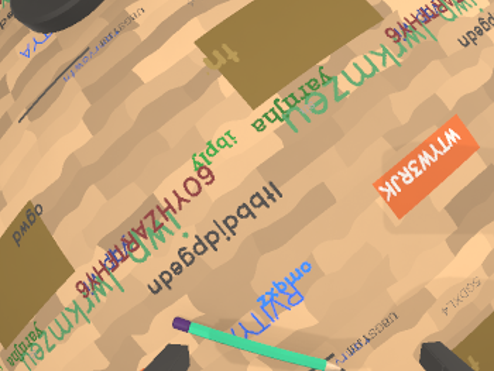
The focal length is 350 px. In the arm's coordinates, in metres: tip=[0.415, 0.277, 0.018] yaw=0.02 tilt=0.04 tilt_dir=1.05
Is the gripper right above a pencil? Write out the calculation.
Pencil: pixel (253, 346)
Where the gripper would land: (300, 322)
Error right in the image ≈ -0.025 m
Error up in the image ≈ -0.011 m
Image right, in the arm's axes = (cos(yaw), sin(yaw)) = (cos(0.02), sin(0.02)) = (1.000, 0.020)
Image up, in the arm's axes = (-sin(yaw), cos(yaw)) = (-0.020, 1.000)
Move = error right × image right + error up × image up = -0.025 × (1.000, 0.020) + (-0.011) × (-0.020, 1.000) = (-0.025, -0.011) m
Target = tip + move = (0.415, 0.277) + (-0.025, -0.011) = (0.390, 0.266) m
Length of the move = √((-0.025)² + (-0.011)²) = 0.027 m
Lined up (within 0.02 m)? 0.027 ≥ 0.02, so no
